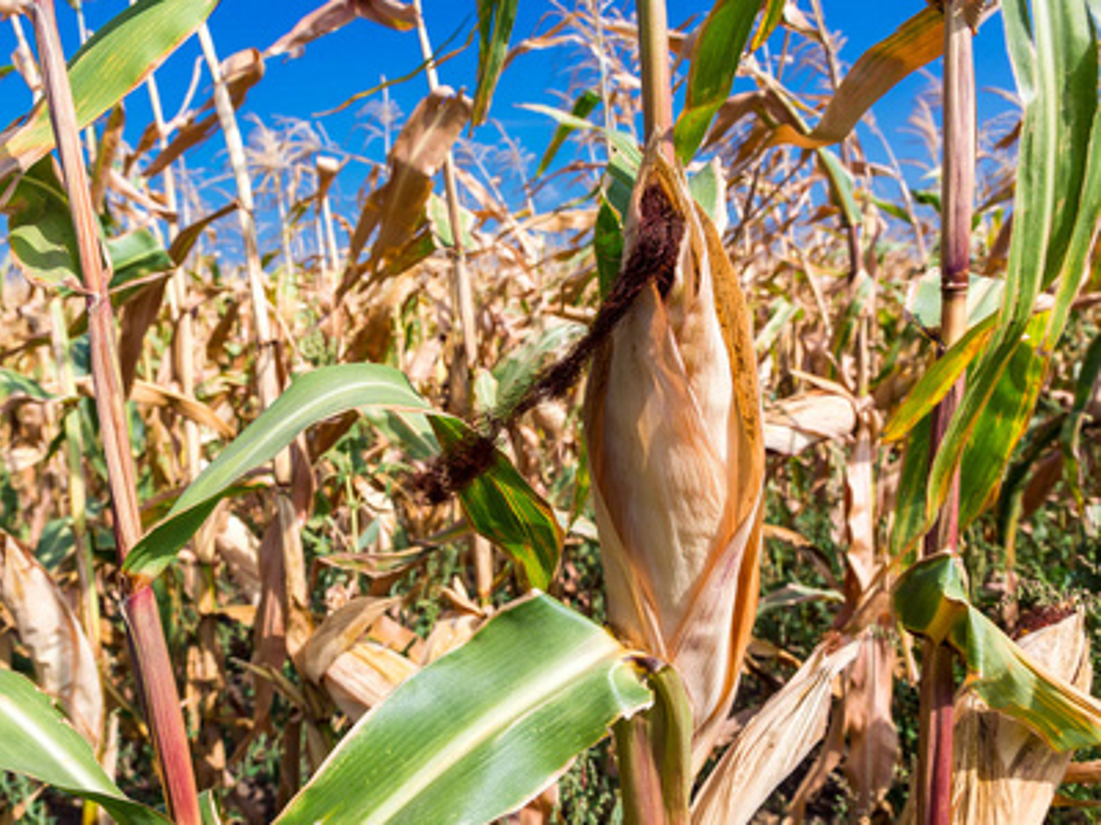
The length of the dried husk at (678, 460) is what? around 256 millimeters
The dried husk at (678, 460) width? around 71 millimeters
